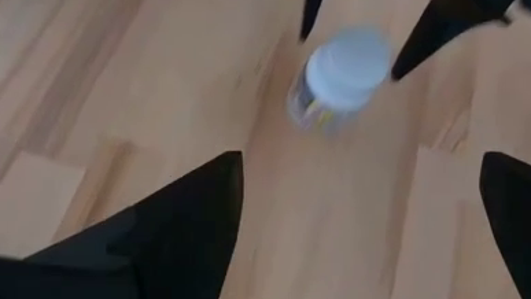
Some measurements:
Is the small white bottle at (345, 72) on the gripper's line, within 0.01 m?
no
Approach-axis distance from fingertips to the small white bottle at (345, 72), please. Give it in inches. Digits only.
6.5
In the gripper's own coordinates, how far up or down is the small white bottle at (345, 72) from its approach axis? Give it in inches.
down 0.9
